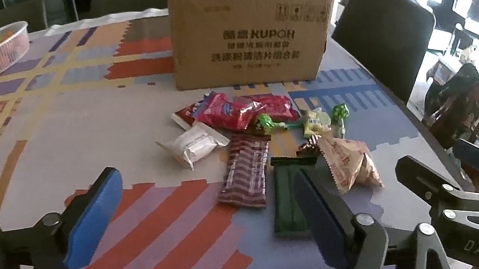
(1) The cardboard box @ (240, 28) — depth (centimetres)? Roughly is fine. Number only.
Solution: 31
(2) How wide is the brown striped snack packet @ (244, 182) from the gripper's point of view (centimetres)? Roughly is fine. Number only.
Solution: 4
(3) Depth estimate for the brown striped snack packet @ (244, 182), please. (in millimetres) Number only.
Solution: 229
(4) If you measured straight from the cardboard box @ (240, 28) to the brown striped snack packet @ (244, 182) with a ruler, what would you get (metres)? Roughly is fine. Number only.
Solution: 0.19
